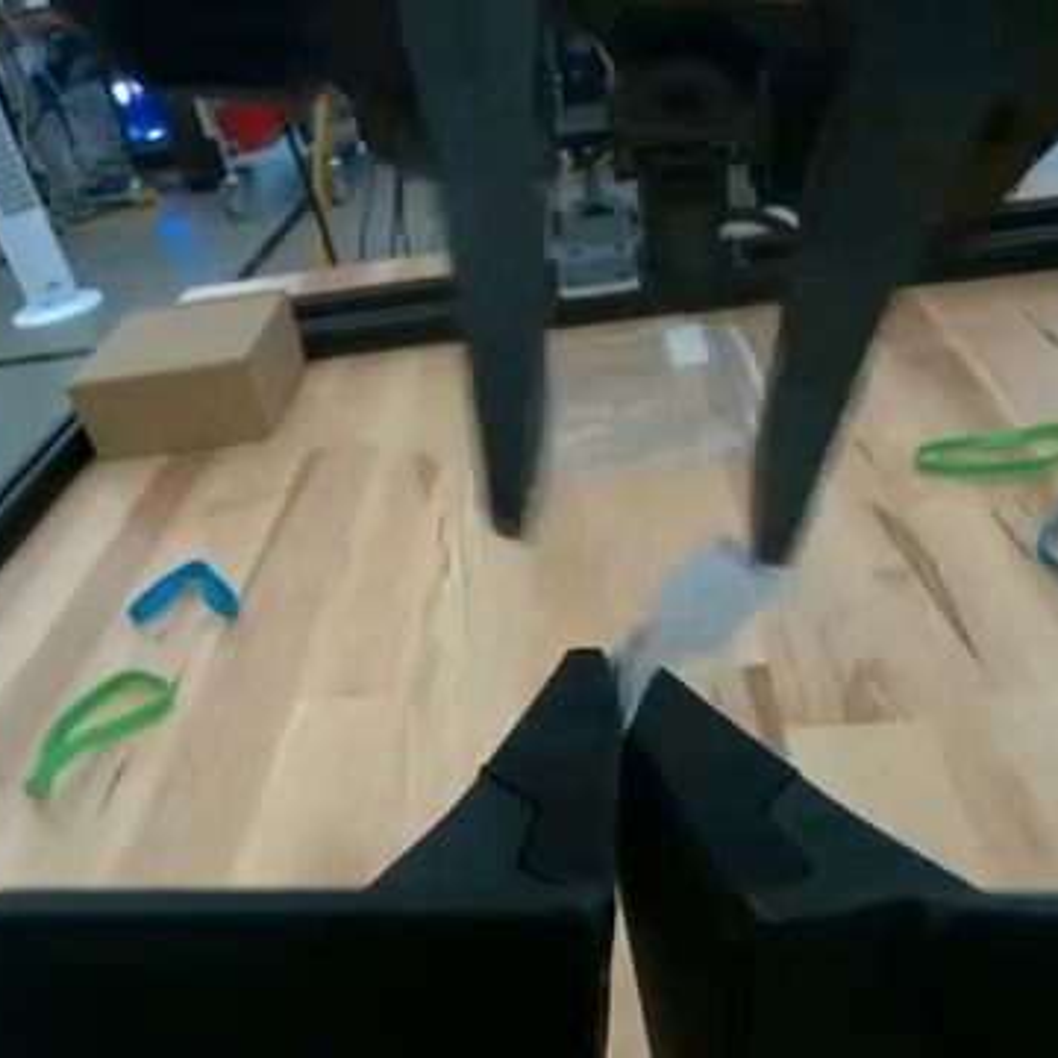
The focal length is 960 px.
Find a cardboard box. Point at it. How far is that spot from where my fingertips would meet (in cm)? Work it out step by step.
Where the fingertips would meet: pixel (616, 704), depth ≈ 11.0 cm
Cardboard box: pixel (183, 386), depth ≈ 52.7 cm
Forward = object depth - fingertip depth = 52.7 - 11.0 = 41.7 cm
Right of the fingertips ≈ -20.1 cm
Down from the fingertips ≈ -10.3 cm
Distance = √(forward² + right² + down²) = √(41.7² + (-20.1)² + (-10.3)²) = 47.4 cm
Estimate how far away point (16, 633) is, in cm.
42.7
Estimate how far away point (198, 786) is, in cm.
33.3
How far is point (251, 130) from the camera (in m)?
3.59
